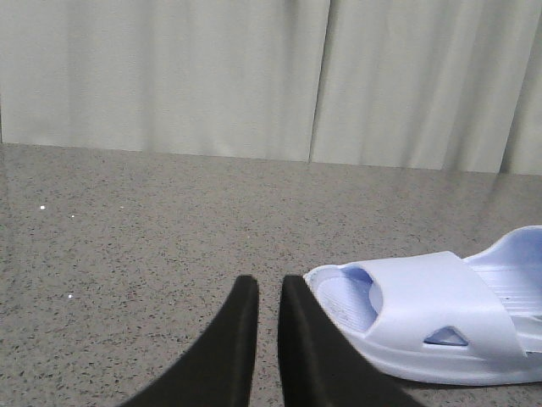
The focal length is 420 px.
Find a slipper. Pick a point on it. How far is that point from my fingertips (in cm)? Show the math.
Where the fingertips would meet: pixel (270, 305), depth ≈ 11.6 cm
Slipper: pixel (445, 318), depth ≈ 26.3 cm
Forward = object depth - fingertip depth = 26.3 - 11.6 = 14.7 cm
Right of the fingertips ≈ 10.9 cm
Down from the fingertips ≈ 4.9 cm
Distance = sqrt(forward^2 + right^2 + down^2) = sqrt(14.7^2 + 10.9^2 + 4.9^2) = 18.9 cm
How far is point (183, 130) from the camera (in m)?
0.626
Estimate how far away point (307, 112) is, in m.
0.647
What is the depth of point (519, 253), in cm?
32.8
